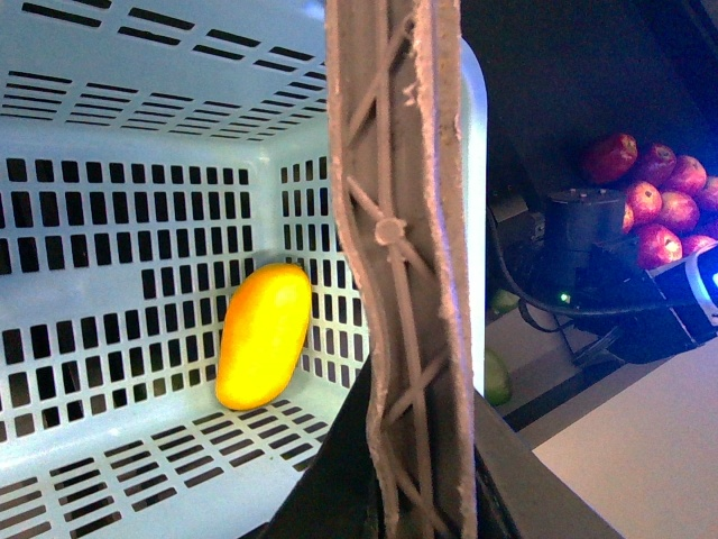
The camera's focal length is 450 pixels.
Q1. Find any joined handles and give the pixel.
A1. Joined handles not found.

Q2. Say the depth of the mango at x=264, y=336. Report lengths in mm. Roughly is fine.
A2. 320

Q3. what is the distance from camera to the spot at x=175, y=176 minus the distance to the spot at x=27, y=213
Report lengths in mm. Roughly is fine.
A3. 54

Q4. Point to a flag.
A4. No flag in this image.

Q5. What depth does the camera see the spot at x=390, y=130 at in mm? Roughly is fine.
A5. 70

